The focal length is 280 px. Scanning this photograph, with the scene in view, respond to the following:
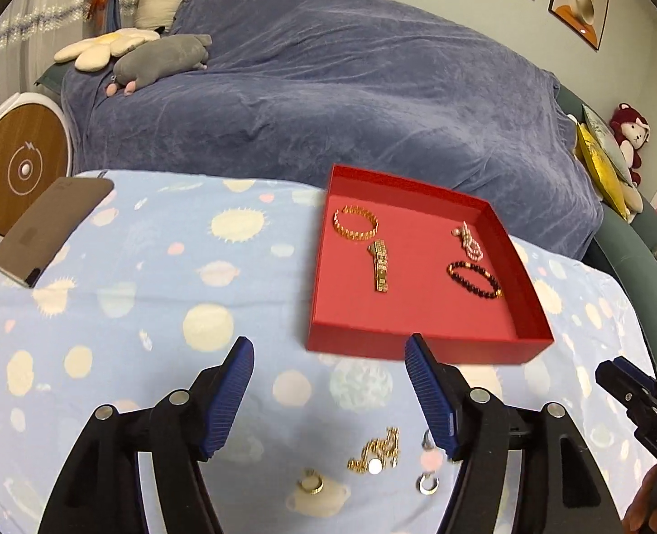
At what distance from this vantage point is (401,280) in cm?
29.8

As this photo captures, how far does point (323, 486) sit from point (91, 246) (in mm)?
349

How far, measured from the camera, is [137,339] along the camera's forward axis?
0.197 metres

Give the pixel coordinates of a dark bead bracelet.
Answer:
(474, 279)

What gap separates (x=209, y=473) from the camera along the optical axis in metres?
0.142

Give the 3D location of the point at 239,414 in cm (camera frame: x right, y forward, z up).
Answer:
(-6.6, 17.9, -10.8)

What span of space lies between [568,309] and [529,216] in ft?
2.031

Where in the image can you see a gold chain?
[377, 458]

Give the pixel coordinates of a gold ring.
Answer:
(314,485)

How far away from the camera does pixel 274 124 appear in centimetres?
69.8

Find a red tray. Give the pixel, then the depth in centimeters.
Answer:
[438,314], 27.4 centimeters

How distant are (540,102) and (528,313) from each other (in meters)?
1.426

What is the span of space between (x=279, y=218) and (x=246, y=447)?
252 mm

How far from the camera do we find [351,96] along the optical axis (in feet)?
2.545

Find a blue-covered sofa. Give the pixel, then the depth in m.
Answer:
(329, 89), 0.815 m

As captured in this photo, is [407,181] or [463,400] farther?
[407,181]

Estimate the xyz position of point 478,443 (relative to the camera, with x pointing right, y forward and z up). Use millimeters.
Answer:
(37, 52, -43)

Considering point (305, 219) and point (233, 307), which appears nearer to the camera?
point (233, 307)

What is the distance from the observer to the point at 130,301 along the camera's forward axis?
216mm

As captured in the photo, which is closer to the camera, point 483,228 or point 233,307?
point 233,307

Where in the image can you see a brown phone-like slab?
(51, 231)

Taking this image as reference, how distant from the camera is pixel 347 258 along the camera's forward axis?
0.306 metres

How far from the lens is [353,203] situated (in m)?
0.379
